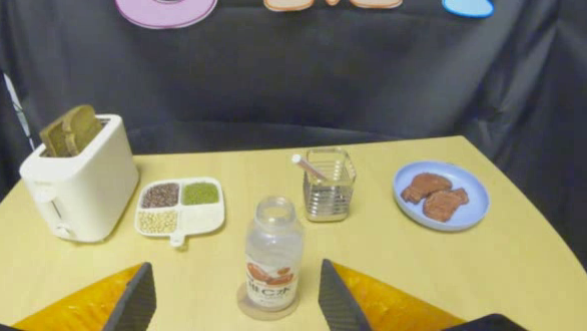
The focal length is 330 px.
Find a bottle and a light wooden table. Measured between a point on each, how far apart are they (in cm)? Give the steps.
Bottle: pixel (272, 255), depth ≈ 29.9 cm
Light wooden table: pixel (497, 271), depth ≈ 36.8 cm
Offset across the image ≈ 39.0 cm
Depth offset = 36.8 − 29.9 = 6.9 cm
Distance = √(offset across the image² + depth offset²) = √(39.0² + 6.9²) = 39.6 cm
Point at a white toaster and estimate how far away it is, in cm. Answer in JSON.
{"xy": [80, 182], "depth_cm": 42.4}
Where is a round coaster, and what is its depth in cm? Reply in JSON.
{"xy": [266, 309], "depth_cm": 36.2}
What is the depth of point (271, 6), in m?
0.68
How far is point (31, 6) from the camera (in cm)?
63.2
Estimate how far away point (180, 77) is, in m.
0.77
